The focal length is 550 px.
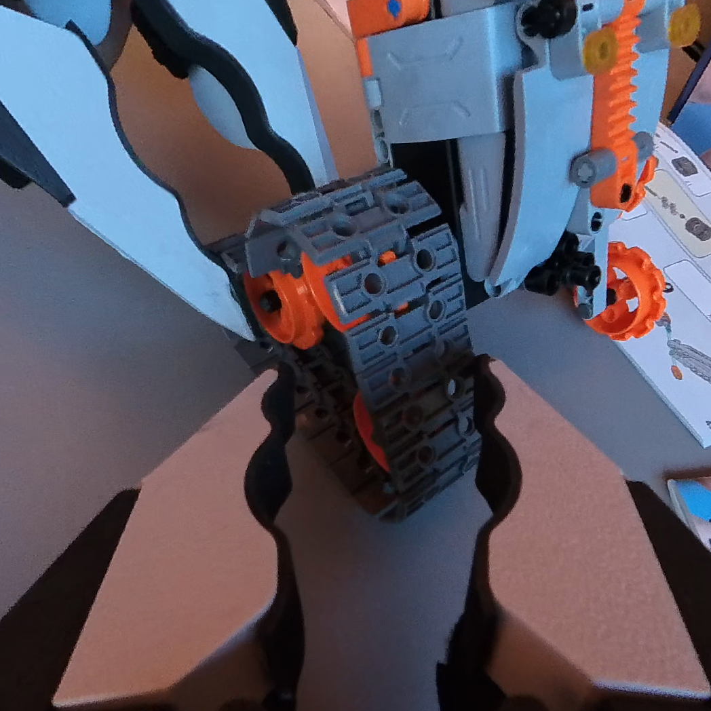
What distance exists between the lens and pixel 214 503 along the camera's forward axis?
0.09 m

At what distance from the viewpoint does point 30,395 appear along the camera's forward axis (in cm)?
19.2

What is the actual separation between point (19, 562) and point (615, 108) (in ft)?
0.65

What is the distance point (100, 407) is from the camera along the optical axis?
19.1 cm

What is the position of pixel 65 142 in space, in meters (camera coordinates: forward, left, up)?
(0.150, 0.072, 0.052)

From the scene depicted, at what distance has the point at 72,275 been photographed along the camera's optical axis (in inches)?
8.85

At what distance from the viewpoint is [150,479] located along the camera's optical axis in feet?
0.31

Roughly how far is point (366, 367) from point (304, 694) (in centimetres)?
9.2

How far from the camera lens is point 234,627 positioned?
0.07 m

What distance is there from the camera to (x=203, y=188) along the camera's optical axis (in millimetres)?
261

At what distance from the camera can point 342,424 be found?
170 mm

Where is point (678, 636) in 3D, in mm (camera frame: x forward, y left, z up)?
(62, -40, -35)

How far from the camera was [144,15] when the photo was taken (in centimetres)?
16.7

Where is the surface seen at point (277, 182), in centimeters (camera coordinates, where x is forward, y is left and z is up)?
(26.8, 3.5, 7.8)
